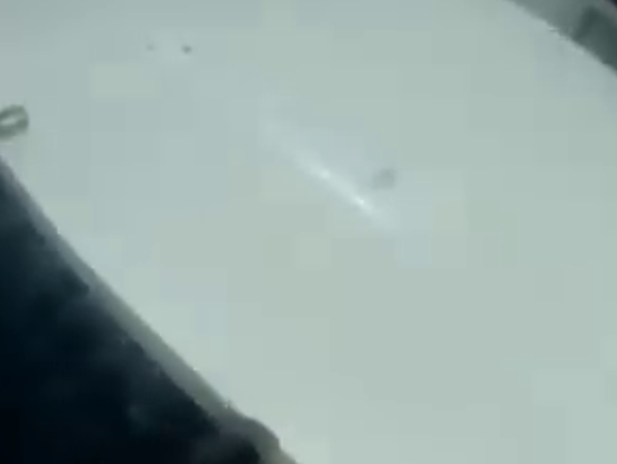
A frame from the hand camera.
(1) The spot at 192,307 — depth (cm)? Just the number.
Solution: 21.2
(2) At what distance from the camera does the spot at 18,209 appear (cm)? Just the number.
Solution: 21.7
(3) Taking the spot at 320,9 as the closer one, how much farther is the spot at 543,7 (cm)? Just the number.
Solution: 144.1
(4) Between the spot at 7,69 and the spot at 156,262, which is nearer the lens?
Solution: spot at 156,262
